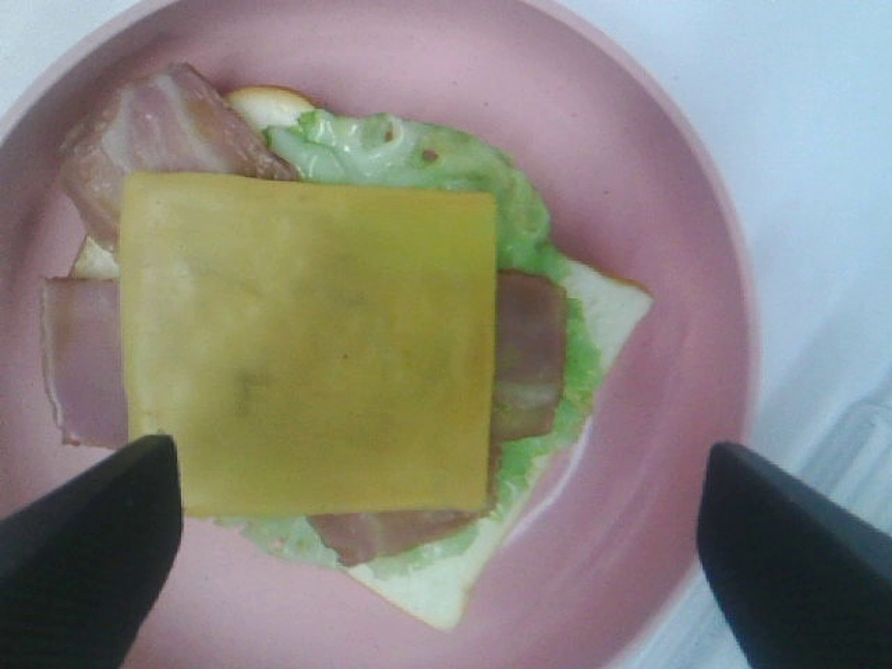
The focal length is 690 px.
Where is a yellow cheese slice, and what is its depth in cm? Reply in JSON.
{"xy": [308, 324], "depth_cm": 15.8}
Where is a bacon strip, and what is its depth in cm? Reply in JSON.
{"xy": [165, 121], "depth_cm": 15.8}
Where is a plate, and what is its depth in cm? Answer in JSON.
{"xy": [521, 75], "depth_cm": 18.8}
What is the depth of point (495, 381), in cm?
17.5
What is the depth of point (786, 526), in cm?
9.7
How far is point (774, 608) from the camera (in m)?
0.100
